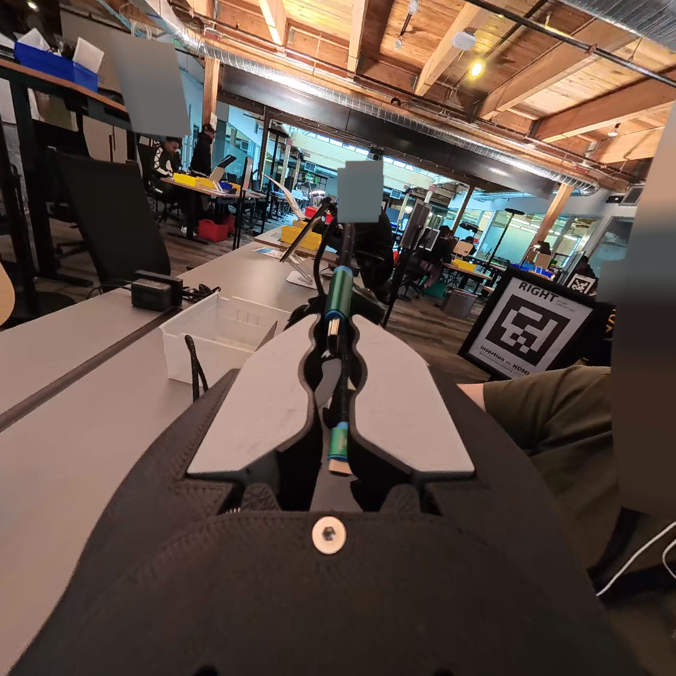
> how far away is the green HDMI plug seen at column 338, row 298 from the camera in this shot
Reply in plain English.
Close to 12.4 cm.
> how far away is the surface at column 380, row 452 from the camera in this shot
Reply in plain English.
Close to 6.8 cm.
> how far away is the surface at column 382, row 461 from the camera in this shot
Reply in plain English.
Close to 6.7 cm.
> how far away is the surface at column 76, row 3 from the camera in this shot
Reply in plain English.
Close to 469.3 cm.
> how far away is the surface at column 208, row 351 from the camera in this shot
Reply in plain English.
Close to 45.6 cm.
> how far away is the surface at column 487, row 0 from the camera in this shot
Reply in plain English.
Close to 277.1 cm.
